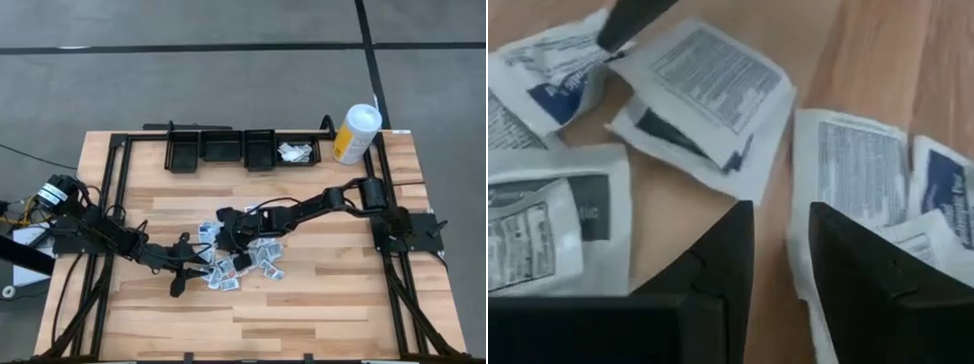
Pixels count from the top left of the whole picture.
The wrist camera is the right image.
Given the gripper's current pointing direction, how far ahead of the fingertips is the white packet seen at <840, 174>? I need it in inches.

1

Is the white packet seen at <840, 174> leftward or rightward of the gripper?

right

